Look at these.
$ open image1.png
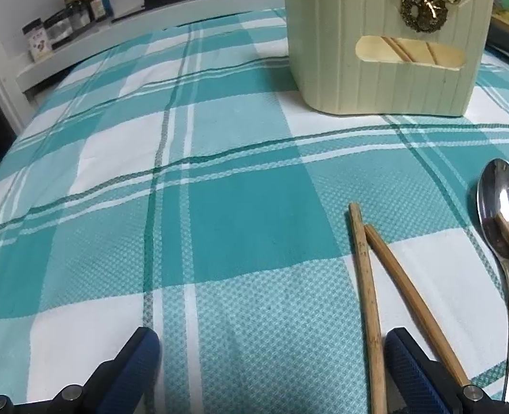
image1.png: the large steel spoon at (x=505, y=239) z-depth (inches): 4.6
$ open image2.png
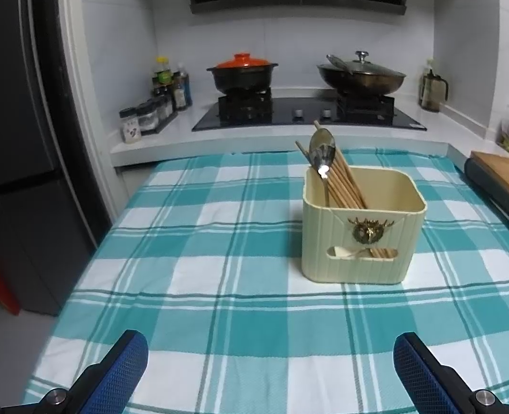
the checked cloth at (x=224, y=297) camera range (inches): 15.2
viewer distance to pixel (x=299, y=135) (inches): 30.3
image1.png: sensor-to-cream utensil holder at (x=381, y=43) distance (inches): 6.6
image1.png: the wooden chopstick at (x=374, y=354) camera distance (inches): 3.8
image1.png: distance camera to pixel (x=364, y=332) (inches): 4.1
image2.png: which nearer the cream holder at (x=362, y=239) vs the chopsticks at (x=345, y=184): cream holder
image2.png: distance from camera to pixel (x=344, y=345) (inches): 12.0
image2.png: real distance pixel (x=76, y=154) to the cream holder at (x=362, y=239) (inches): 31.3
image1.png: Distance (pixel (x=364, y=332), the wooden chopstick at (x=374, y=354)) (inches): 0.4
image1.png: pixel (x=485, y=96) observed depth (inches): 9.4
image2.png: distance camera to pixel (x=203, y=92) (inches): 49.9
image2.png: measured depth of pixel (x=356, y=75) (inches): 32.5
